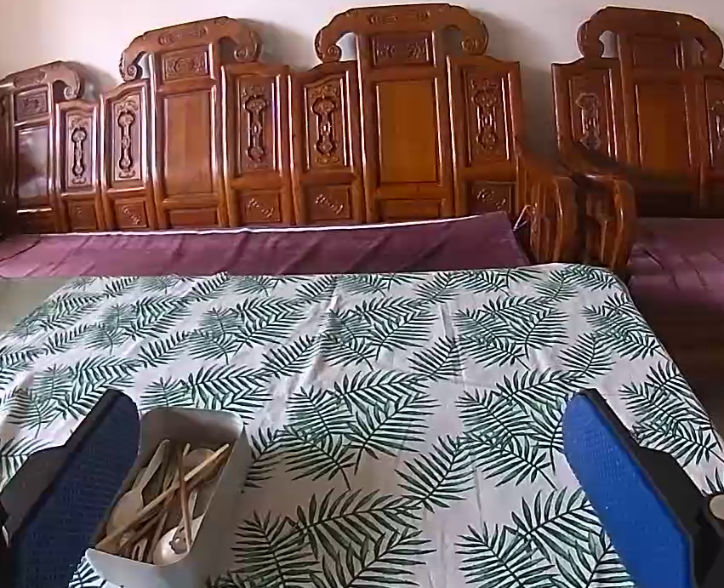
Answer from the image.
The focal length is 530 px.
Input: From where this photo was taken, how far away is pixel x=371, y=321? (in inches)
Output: 31.8 inches.
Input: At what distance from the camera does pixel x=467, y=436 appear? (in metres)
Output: 0.563 metres.
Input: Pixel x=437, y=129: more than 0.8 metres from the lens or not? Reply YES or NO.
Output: YES.
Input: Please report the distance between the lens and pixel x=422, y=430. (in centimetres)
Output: 57.9 centimetres.
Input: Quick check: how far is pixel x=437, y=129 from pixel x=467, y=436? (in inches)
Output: 44.2 inches.
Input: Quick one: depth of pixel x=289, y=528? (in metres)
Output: 0.462 metres.
